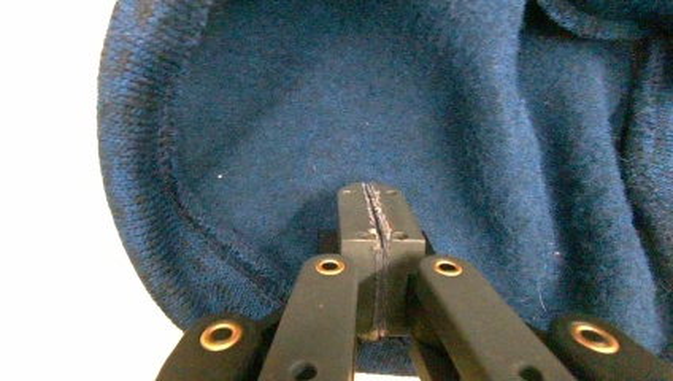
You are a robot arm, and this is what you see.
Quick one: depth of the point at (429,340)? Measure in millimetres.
73 millimetres.
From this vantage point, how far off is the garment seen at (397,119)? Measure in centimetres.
12.8 centimetres.
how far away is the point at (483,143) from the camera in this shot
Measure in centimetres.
12.1 centimetres.
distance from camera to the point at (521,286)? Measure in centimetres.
13.3 centimetres.
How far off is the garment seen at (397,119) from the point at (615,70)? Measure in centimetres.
10.2 centimetres.
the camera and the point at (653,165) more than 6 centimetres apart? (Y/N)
Y.
